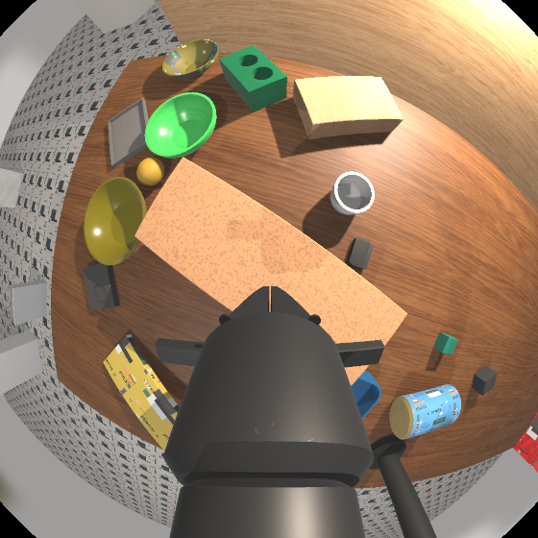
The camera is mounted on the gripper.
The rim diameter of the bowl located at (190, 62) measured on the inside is 9 centimetres.
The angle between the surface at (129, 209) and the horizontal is 1 deg.
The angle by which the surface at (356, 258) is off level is 2 deg.
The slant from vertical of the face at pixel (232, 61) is 90 deg.
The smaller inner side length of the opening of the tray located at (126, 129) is 7 centimetres.
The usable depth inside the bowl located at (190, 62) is 3 centimetres.
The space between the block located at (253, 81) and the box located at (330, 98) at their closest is 1 centimetre.
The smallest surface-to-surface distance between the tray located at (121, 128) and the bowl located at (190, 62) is 6 centimetres.
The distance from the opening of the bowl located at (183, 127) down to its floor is 3 centimetres.
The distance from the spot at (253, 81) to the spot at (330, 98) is 10 centimetres.
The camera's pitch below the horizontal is 85 deg.
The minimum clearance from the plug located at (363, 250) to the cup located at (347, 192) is 3 centimetres.
